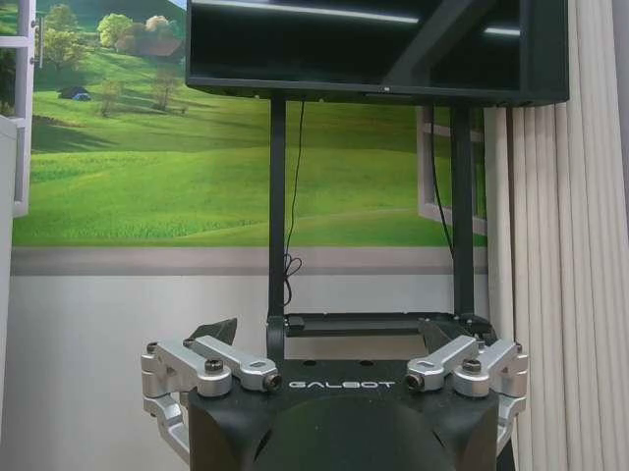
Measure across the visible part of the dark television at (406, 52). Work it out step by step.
True span ≈ 94.2 cm
Opposite edges: (189, 52), (567, 52)
Apparent span = 567 − 189 = 378 px
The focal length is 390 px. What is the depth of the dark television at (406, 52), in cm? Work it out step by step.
Depth = focal length × true span ÷ apparent span = 390 × 94.2 ÷ 378 = 97.2 cm
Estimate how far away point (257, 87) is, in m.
0.910
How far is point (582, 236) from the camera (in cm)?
104.4
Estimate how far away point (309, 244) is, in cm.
114.9
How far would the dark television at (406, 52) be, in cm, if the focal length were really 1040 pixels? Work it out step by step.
Depth = focal length × true span ÷ apparent span = 1040 × 94.2 ÷ 378 = 259.2 cm
